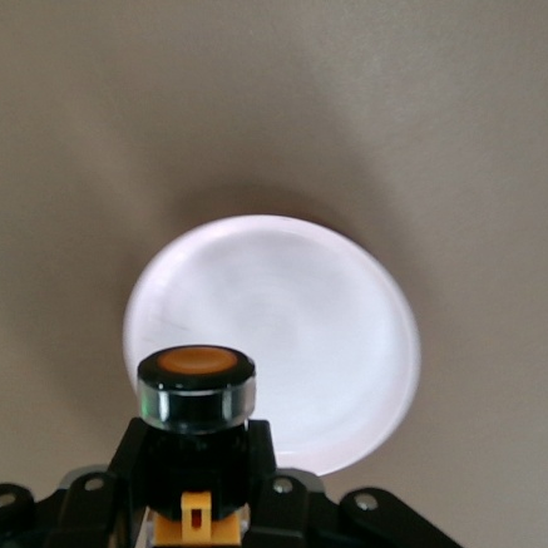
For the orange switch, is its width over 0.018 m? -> yep
